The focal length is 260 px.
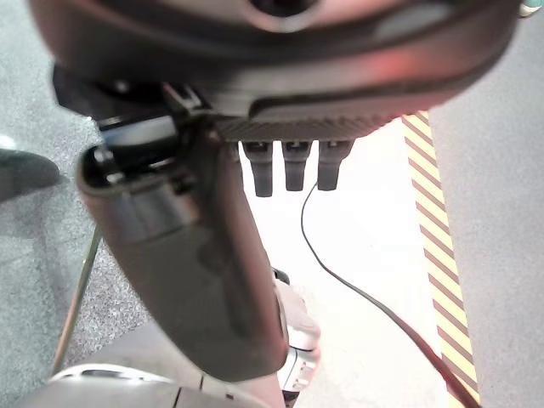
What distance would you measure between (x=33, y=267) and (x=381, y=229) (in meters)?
1.04

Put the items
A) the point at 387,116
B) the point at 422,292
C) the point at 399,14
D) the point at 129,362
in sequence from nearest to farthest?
the point at 399,14, the point at 387,116, the point at 129,362, the point at 422,292

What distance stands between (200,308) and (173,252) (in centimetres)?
2.0

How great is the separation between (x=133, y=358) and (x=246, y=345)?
0.10m

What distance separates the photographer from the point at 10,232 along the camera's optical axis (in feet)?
2.69

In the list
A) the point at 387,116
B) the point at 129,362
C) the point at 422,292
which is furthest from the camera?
the point at 422,292

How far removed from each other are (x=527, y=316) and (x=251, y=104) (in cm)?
88.4

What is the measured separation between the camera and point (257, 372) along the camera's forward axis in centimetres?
9.0

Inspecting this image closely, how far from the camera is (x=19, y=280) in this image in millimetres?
775

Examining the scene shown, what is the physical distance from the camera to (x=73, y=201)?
0.87 meters

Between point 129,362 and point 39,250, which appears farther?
point 39,250

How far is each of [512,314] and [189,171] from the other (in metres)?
0.86

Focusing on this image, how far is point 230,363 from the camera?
84 mm

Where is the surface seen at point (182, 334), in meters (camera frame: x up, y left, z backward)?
(-0.035, 0.026, -0.074)

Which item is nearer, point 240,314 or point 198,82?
point 198,82

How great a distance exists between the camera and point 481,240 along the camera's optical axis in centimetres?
66.2

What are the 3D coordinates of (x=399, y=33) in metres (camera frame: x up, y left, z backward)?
(0.029, -0.020, -0.042)

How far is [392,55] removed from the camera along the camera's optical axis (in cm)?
4.4

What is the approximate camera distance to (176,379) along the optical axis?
135mm

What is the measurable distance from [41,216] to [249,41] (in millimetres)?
1104

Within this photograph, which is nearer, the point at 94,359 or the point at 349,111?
the point at 349,111

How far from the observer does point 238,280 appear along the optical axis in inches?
2.81

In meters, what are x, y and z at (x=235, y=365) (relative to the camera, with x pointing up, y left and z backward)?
(-0.051, 0.012, -0.085)
